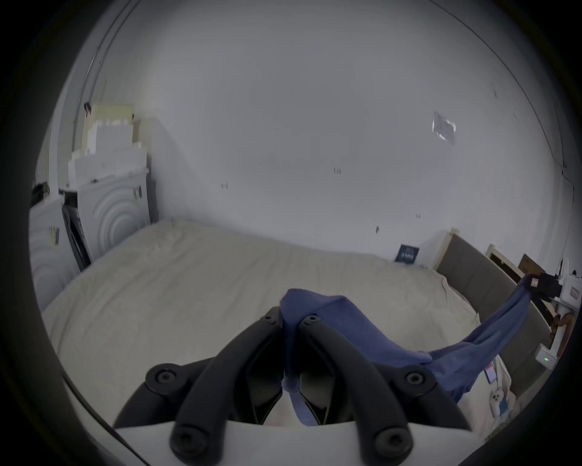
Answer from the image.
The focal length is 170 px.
1. distance camera the spot at pixel (161, 144)
Reply in plain English.
It's 90cm away.
2. Does the spot at pixel (313, 244) fall at a range of less than 160cm from the camera? Yes or no?
yes
3. How far is the spot at pixel (308, 246) from where the picture was taken? Reply in plain English.
About 108cm from the camera.
4. In this picture, how far from the camera is the spot at pixel (210, 239)? Reply in plain English.
I'd estimate 88cm.
5. What distance is the spot at pixel (269, 120) from the camera at? Reply in plain English.
Depth: 81cm.
6. The spot at pixel (391, 313) vs the spot at pixel (362, 119): is the first one farther from the camera? Yes or no?
no
